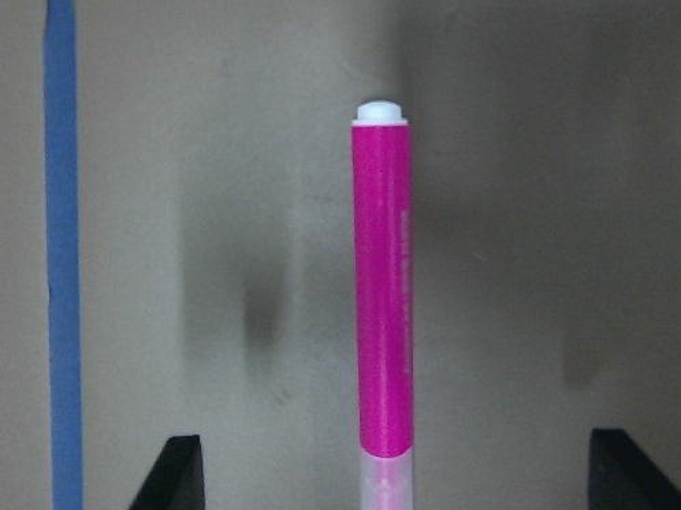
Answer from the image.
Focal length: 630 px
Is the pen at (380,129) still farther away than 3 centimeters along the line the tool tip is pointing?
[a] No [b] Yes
[a] No
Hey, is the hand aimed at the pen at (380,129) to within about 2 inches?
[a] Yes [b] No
[b] No
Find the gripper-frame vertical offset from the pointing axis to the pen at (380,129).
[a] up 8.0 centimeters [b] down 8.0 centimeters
[a] up 8.0 centimeters
